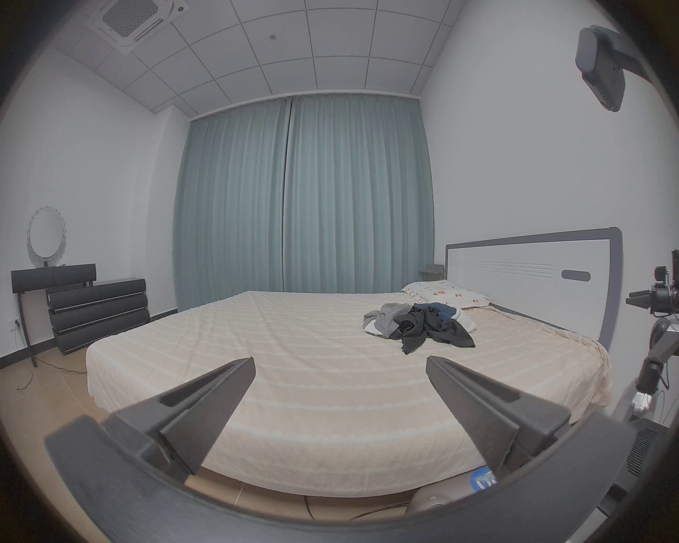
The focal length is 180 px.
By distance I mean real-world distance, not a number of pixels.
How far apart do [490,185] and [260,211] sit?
7.054ft

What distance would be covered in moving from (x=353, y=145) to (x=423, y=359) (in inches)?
85.99

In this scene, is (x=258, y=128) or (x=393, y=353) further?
(x=258, y=128)

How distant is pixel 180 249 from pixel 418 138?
336.9 centimetres

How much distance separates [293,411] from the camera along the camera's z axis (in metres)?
0.33

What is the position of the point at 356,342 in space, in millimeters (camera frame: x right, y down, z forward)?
(69, 272, 677)

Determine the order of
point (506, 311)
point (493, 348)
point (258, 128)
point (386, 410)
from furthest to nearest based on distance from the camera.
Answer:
point (258, 128) > point (506, 311) > point (493, 348) > point (386, 410)

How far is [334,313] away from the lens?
1062mm

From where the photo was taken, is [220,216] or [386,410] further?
[220,216]

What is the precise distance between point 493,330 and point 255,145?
9.105ft

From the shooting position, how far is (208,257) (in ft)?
6.47

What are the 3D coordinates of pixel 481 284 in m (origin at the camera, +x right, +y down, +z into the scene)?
(1.018, 0.096, 1.104)

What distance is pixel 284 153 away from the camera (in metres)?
1.86

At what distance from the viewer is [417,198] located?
1.91m

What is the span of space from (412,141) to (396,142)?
20.9 centimetres

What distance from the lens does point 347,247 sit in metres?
1.94

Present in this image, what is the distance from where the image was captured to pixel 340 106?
5.957 ft

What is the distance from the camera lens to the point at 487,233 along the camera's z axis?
105.3 cm

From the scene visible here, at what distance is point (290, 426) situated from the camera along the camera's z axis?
290mm

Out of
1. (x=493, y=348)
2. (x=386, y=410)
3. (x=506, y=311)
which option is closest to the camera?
(x=386, y=410)

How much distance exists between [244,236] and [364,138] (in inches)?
70.74

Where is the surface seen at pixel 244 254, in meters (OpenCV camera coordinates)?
(-1.076, -0.189, 1.958)

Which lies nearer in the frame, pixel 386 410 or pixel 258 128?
pixel 386 410
